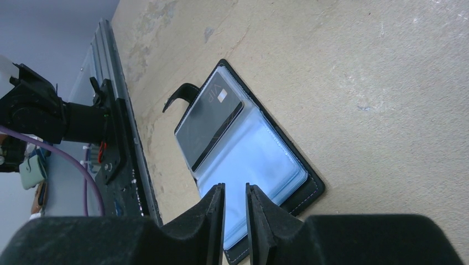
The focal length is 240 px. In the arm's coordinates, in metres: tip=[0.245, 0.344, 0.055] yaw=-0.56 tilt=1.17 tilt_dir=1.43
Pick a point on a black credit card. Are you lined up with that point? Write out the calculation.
Black credit card: at (217, 107)
Where the gripper would land if it went straight down: (270, 178)
Error right in the picture ≈ -0.055 m
Error up in the picture ≈ 0.065 m
Picture right, in the arm's axes = (cos(yaw), sin(yaw)) = (cos(-0.56), sin(-0.56)) = (0.847, -0.531)
Picture up, in the arm's axes = (-sin(yaw), cos(yaw)) = (0.531, 0.847)
Move = error right * picture right + error up * picture up = -0.055 * (0.847, -0.531) + 0.065 * (0.531, 0.847) = (-0.012, 0.084) m
New position = tip + move = (0.245, 0.344) + (-0.012, 0.084) = (0.233, 0.428) m
Length of the move = sqrt((-0.012)^2 + 0.084^2) = 0.085 m
Lined up (within 0.02 m)? 0.085 >= 0.02, so no
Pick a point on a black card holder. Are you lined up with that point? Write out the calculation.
Black card holder: at (309, 190)
Where the gripper would land if it went straight down: (270, 178)
Error right in the picture ≈ 0.028 m
Error up in the picture ≈ -0.007 m
Picture right, in the arm's axes = (cos(yaw), sin(yaw)) = (cos(-0.56), sin(-0.56)) = (0.847, -0.531)
Picture up, in the arm's axes = (-sin(yaw), cos(yaw)) = (0.531, 0.847)
Move = error right * picture right + error up * picture up = 0.028 * (0.847, -0.531) + (-0.007) * (0.531, 0.847) = (0.020, -0.021) m
New position = tip + move = (0.245, 0.344) + (0.020, -0.021) = (0.265, 0.323) m
Length of the move = sqrt(0.020^2 + (-0.021)^2) = 0.029 m
Lined up (within 0.02 m)? 0.029 >= 0.02, so no
